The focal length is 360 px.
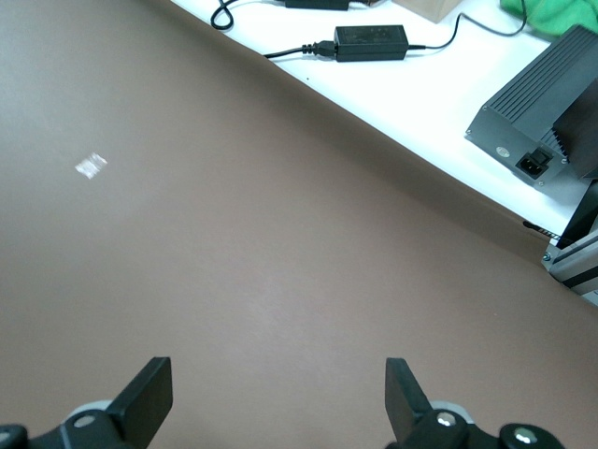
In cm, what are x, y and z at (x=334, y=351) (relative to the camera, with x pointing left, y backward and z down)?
(-3.2, -35.1, 11.9)

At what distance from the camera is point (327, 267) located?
1.276 feet

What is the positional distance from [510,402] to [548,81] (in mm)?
387

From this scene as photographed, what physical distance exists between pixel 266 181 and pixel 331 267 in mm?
130

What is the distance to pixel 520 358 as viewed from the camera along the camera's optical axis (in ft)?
1.147

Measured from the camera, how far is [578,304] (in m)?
0.374

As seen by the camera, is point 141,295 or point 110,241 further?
point 110,241

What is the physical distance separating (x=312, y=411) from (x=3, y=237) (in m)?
0.382

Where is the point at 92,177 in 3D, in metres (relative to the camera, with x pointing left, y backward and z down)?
(0.253, -0.434, -0.062)

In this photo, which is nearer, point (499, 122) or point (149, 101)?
point (499, 122)

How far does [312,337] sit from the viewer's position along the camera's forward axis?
14.03 inches

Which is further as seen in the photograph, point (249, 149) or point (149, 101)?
point (149, 101)

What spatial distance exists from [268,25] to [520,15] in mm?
417

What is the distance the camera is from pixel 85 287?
1.229 feet

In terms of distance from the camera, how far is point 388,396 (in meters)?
0.145

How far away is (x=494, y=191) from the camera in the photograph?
450 mm

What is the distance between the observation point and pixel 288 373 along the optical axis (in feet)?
1.122

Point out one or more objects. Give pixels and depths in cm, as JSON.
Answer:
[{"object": "power adapter", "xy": [371, 42], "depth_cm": 52.5}, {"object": "black box", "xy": [551, 112], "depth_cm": 43.2}]
